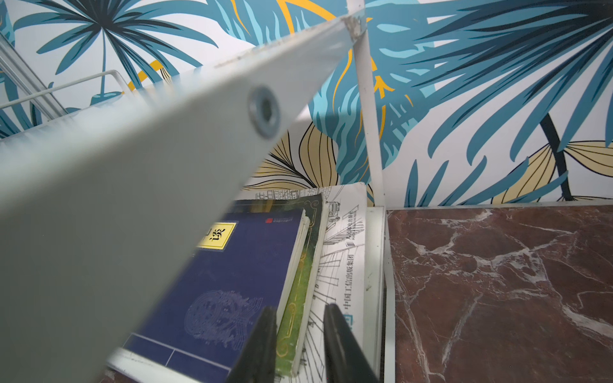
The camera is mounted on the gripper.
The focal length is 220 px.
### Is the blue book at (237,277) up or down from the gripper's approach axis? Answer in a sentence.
Go down.

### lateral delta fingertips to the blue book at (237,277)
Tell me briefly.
For the blue book at (237,277): 6 cm left.

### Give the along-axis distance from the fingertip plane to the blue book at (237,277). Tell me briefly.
Something like 7 cm.

